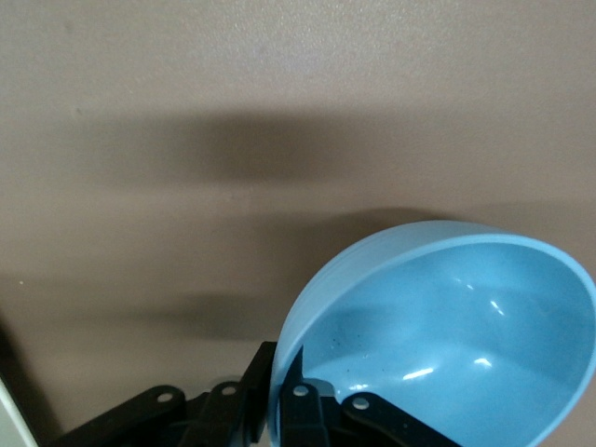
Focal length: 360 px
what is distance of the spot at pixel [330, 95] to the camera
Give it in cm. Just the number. 15.0
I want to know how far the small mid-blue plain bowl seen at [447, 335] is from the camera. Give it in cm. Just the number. 17.3
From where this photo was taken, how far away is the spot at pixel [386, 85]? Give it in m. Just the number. 0.148
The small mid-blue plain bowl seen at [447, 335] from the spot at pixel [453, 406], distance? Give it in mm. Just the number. 33
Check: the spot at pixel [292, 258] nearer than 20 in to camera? yes
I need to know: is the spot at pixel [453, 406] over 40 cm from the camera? no
